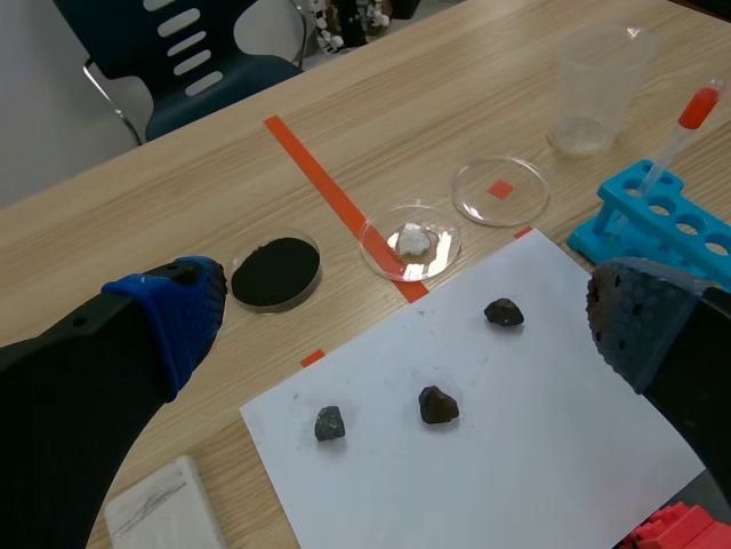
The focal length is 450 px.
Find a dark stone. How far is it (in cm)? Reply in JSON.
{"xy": [440, 408], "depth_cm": 30.6}
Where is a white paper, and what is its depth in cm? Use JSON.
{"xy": [556, 458], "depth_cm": 29.5}
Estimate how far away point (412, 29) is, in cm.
63.3
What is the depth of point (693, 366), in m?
0.08
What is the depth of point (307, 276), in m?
0.40
